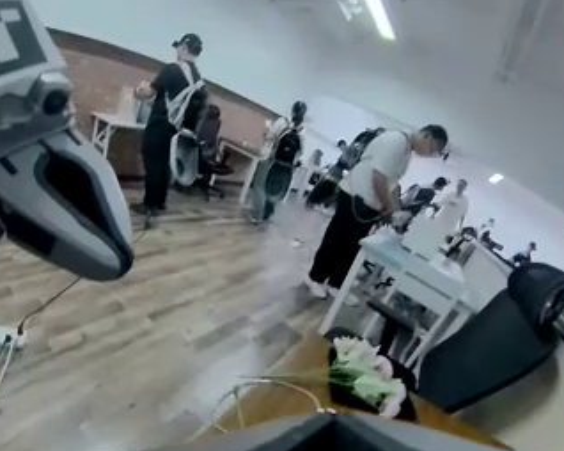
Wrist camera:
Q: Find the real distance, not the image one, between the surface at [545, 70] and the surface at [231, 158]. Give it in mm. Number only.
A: 4594
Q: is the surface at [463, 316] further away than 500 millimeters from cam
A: Yes
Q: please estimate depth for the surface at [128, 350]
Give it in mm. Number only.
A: 1173
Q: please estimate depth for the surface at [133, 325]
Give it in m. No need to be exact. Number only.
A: 1.33
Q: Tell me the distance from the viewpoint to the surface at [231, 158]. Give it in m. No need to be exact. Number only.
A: 4.33
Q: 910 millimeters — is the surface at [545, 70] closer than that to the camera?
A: No
